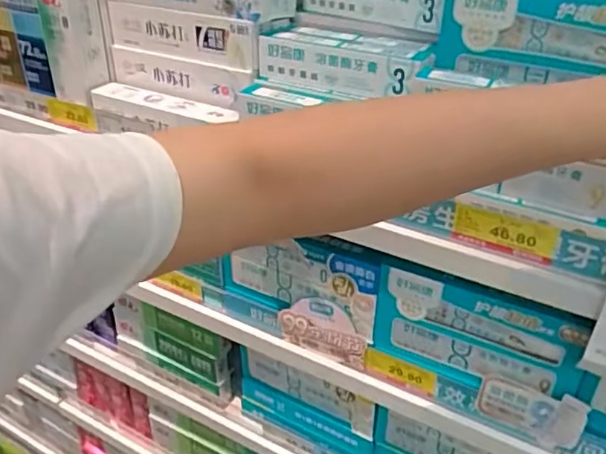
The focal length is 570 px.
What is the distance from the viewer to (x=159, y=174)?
12.48 inches

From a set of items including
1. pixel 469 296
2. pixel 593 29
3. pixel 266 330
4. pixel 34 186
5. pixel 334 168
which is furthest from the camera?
pixel 266 330

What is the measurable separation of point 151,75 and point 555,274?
0.543m

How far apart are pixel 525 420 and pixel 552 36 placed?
0.398 metres

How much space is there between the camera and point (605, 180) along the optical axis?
0.485 metres

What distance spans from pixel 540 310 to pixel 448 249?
10.7cm

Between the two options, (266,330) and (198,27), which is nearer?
(198,27)

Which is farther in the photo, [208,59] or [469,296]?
[208,59]

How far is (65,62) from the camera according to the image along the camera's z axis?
0.740 metres

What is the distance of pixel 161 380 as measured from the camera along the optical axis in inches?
38.18

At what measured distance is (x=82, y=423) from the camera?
1209 mm

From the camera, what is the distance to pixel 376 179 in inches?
15.20

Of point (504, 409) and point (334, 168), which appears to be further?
point (504, 409)

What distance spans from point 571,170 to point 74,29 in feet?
1.969

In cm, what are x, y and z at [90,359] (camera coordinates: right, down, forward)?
(-38.4, 23.8, 102.9)

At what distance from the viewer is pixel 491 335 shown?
1.985ft

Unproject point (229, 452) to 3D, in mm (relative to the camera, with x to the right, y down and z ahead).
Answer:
(-127, 389, 987)

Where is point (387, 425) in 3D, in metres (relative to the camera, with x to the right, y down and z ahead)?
(0.112, 0.264, 0.765)

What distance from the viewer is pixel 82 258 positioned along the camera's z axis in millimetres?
290

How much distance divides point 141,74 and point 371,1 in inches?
12.50

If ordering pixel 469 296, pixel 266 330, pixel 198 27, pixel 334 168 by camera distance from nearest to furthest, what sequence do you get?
1. pixel 334 168
2. pixel 469 296
3. pixel 198 27
4. pixel 266 330

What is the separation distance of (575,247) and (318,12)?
1.359ft

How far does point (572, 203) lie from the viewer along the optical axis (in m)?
0.508
